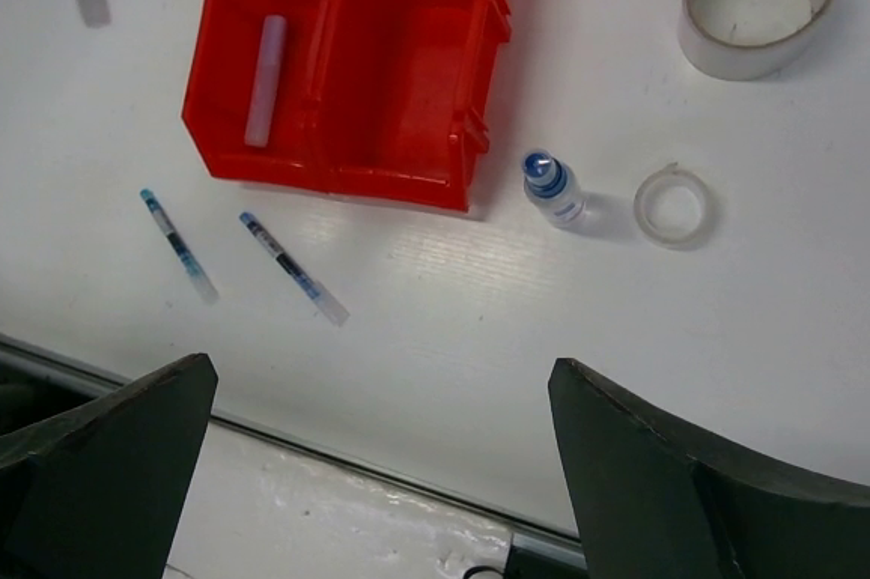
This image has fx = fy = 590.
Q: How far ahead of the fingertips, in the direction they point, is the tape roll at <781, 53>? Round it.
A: 27 cm.
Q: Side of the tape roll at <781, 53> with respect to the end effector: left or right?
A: Right.
